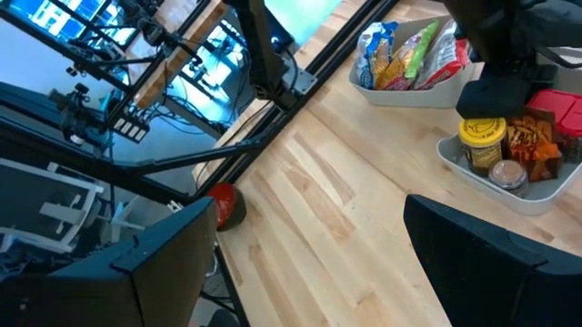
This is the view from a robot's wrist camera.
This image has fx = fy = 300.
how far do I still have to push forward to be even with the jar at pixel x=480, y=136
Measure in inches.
I'd say 9.5 inches.
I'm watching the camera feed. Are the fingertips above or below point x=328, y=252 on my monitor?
The fingertips appear above point x=328, y=252 in the photo.
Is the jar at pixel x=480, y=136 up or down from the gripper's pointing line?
Move the gripper down.
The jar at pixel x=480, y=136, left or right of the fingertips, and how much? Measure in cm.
Maybe 21.5 centimeters to the right.
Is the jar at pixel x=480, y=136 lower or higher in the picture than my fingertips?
In the picture, the jar at pixel x=480, y=136 appears higher than the fingertips.
